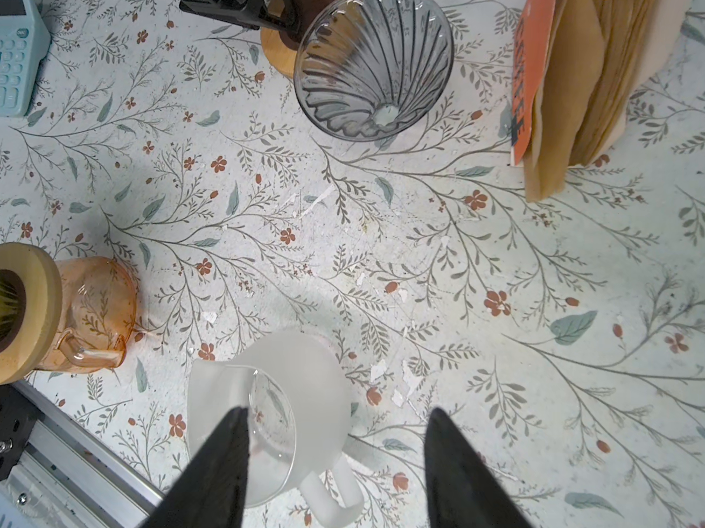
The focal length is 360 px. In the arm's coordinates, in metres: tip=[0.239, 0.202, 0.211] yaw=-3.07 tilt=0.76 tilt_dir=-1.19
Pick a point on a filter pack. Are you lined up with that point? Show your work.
Filter pack: pixel (593, 46)
Where the gripper would land if it went straight down: (405, 356)
Error right in the image: about 0.120 m
Error up in the image: about 0.162 m
Image right, in the arm's axes = (cos(yaw), sin(yaw)) = (cos(-3.07), sin(-3.07)) = (-0.997, -0.072)
Image up, in the arm's axes = (-sin(yaw), cos(yaw)) = (0.072, -0.997)
Move = error right * image right + error up * image up = 0.120 * (-0.997, -0.072) + 0.162 * (0.072, -0.997) = (-0.108, -0.170) m
Goal = tip + move = (0.239, 0.202) + (-0.108, -0.170) = (0.131, 0.032) m
Length of the move = sqrt((-0.108)^2 + (-0.170)^2) = 0.201 m
Lined up (within 0.02 m)? 0.201 >= 0.02, so no
